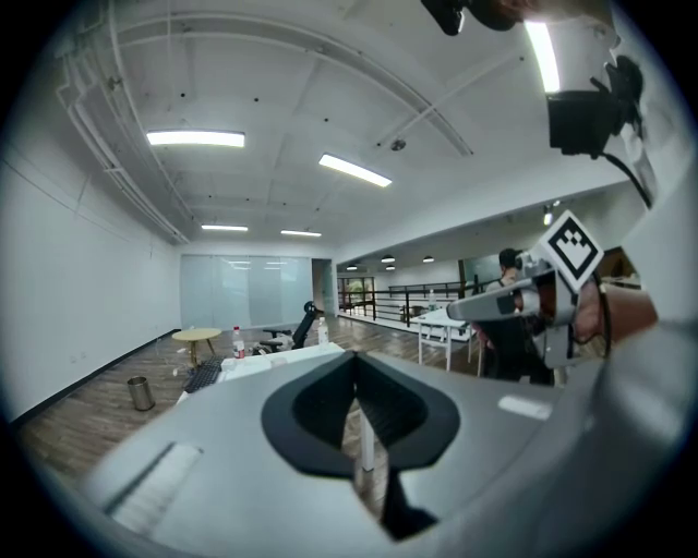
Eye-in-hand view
Would pixel (328, 186) be farther from the viewpoint than pixel (406, 355)?
a) No b) Yes

b

Using depth, how far is pixel (328, 186) from pixel (208, 185)?
a) 6.4 meters b) 3.0 meters

b

depth from camera for pixel (416, 261)
a) 5.6 meters b) 10.7 meters

a

How far does the camera sit from pixel (373, 150)?
a) 1.3 meters b) 2.7 meters c) 0.6 meters

b

How far is pixel (208, 185) from me, looking through this camera?
a) 1.7 meters b) 2.9 meters

b

